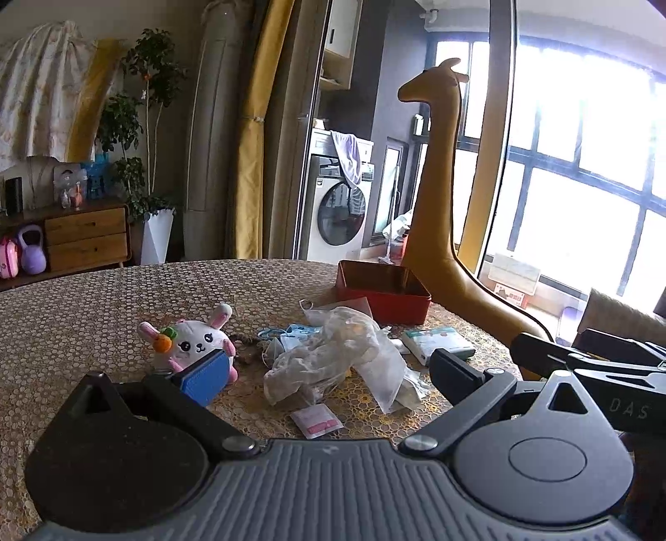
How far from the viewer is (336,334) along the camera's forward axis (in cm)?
46.6

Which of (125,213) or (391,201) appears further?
(391,201)

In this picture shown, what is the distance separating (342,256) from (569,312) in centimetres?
195.6

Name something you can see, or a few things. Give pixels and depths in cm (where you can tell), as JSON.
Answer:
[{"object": "red open tin box", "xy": [383, 298], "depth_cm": 59.5}, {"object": "table", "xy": [104, 312], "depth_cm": 48.5}, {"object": "crumpled clear plastic bag", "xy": [333, 358]}, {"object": "white-and-pink plush bunny", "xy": [196, 341], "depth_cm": 34.7}, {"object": "tissue packet", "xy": [441, 343]}, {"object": "small pink sachet", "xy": [316, 423], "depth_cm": 34.6}]

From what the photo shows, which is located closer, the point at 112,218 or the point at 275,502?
the point at 275,502

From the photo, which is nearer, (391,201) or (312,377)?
(312,377)

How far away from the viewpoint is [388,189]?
2671 mm

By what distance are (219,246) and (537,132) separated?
8.475ft

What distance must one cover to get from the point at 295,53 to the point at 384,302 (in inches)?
62.94

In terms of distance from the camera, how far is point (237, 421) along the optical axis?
33.5 centimetres

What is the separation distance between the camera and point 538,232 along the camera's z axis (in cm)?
215.8

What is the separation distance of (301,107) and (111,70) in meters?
1.225

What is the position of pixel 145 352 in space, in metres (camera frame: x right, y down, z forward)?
(-0.286, 0.121, 0.416)

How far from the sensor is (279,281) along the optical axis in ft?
2.432

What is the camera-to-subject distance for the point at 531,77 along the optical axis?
1.785 metres

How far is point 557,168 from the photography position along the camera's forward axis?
189.2 cm

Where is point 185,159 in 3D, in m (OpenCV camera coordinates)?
(-0.867, -0.699, 1.657)

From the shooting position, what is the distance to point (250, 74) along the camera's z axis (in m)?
1.443
